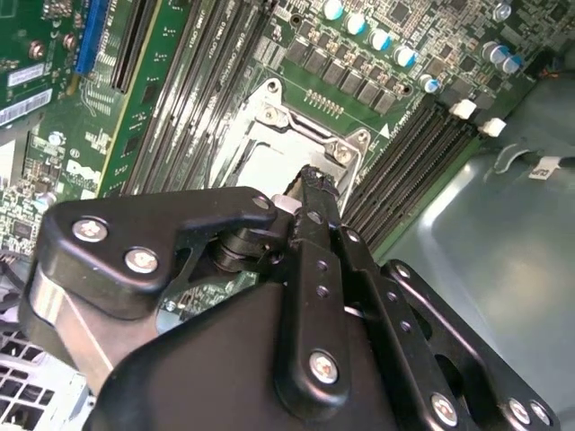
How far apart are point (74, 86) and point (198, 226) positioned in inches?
5.40

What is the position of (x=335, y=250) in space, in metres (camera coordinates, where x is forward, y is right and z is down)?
(0.120, 0.017, 0.012)

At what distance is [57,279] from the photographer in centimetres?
6.6

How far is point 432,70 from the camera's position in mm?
176

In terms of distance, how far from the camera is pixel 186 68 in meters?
0.176

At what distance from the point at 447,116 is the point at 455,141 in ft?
0.055

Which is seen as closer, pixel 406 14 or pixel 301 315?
pixel 301 315

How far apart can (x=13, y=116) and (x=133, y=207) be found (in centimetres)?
9.9

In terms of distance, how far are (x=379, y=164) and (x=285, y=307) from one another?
0.476 ft

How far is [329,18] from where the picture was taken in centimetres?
15.8

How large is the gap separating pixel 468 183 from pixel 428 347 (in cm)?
15.3

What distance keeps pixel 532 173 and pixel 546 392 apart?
0.315ft

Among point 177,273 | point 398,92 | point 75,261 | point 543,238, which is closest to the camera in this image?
point 75,261

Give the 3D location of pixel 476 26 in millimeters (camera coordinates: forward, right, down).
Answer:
(167, 91, -89)

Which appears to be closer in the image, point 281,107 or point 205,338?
point 205,338

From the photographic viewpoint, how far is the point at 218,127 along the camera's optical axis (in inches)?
7.61

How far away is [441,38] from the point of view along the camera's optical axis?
0.170m

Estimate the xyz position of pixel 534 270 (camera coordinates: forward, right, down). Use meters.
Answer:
(0.148, 0.104, 0.024)

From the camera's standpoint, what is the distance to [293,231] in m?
0.111

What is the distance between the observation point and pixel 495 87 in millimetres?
183

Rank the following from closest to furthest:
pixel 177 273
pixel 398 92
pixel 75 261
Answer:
pixel 75 261
pixel 177 273
pixel 398 92

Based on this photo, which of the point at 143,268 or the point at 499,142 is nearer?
the point at 143,268

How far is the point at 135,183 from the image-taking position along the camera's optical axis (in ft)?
0.690
